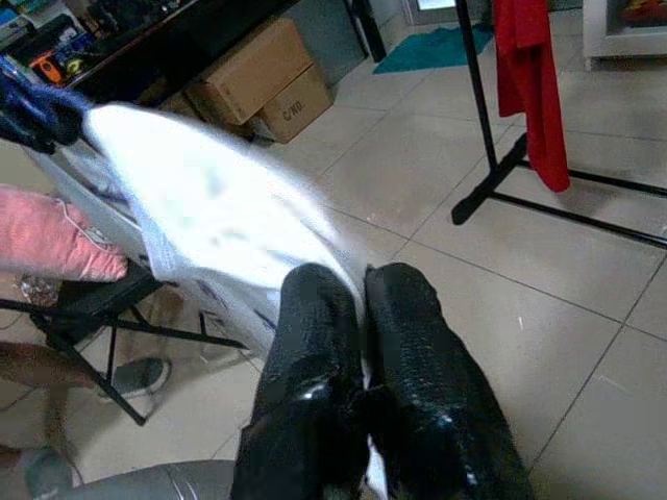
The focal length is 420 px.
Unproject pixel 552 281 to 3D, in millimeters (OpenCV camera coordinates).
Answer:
(472, 79, 897)

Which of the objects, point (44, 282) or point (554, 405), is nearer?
point (554, 405)

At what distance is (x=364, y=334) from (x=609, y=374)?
867mm

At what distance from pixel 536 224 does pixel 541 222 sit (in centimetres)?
1.2

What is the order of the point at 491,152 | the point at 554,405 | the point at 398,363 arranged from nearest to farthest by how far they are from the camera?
the point at 398,363 → the point at 554,405 → the point at 491,152

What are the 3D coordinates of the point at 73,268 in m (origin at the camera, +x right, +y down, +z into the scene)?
(-0.570, 0.051, 0.923)

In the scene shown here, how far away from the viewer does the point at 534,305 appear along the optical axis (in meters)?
0.88

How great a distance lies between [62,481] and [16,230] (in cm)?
68.4

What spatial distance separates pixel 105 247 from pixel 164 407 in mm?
490

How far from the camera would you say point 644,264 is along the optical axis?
84.2 cm

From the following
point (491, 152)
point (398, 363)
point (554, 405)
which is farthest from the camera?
point (491, 152)

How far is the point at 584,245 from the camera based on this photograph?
918 mm

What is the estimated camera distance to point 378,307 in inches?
3.04

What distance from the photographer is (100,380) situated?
1052 mm

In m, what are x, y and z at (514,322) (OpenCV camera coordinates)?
(0.381, 0.163, 0.878)

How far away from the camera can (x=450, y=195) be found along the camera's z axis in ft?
3.92

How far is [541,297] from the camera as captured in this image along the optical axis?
0.89m

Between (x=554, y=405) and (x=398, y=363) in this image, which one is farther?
(x=554, y=405)

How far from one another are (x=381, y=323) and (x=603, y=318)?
3.004ft

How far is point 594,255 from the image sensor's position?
2.934 ft

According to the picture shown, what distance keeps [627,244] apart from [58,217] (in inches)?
48.89

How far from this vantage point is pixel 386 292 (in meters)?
0.08
